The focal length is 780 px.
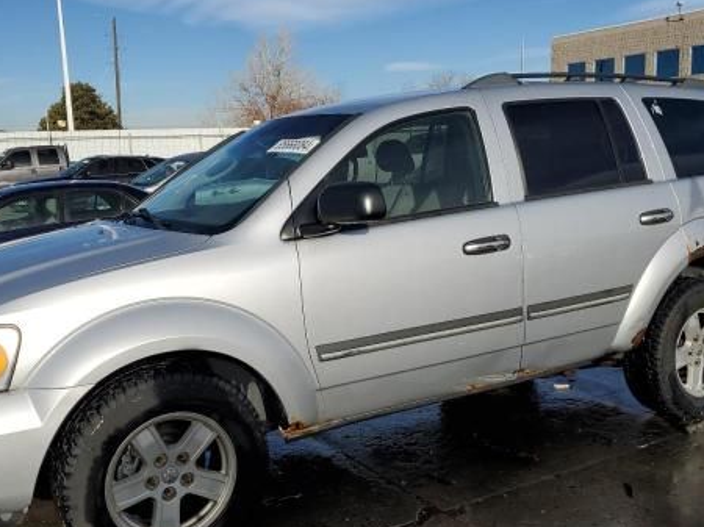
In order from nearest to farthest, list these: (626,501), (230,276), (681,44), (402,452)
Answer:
(230,276)
(626,501)
(402,452)
(681,44)

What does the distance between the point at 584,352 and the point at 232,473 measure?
201cm

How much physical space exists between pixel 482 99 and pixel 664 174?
118cm

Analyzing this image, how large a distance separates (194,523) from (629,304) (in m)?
2.51

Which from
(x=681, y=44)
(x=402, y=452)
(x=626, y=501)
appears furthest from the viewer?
(x=681, y=44)

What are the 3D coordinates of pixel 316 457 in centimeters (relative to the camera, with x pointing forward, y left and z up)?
(433, 20, -108)

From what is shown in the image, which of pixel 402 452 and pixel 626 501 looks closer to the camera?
pixel 626 501

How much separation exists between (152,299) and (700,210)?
3092mm

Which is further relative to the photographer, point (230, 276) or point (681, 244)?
point (681, 244)

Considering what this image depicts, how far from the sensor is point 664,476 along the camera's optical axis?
3956 mm

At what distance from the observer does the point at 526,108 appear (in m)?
4.03

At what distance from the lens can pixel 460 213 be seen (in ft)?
12.1

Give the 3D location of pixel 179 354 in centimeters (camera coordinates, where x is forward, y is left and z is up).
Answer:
(306, 69, -36)

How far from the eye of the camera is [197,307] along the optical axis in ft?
9.95

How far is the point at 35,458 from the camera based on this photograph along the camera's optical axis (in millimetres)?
2766

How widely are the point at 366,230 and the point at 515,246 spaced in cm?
79

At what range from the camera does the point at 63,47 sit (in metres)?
32.4

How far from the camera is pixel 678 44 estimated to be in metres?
43.1

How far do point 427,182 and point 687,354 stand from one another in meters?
1.98

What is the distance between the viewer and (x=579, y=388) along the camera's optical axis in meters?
5.40

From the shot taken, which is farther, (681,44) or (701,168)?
(681,44)

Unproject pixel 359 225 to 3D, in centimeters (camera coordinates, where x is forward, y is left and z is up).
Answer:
(339, -3, 16)

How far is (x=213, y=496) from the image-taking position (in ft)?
10.5
